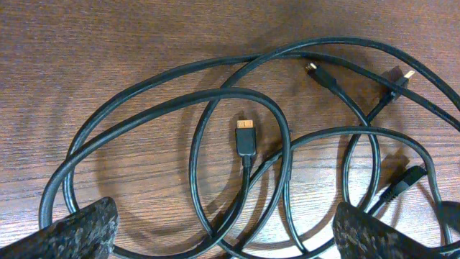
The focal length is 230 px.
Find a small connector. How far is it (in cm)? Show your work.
Location: (245, 132)
Edge pixels: (245, 120), (247, 165)
Apparent size = sqrt((247 - 245)^2 + (165 - 120)^2) = 45 px
Physical size: about 3.5 cm
Distance = focal length * physical size / apparent size = 230 * 3.5 / 45 = 17.9 cm
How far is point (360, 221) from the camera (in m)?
0.080
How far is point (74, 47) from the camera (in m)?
0.151
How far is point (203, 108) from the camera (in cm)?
17.5
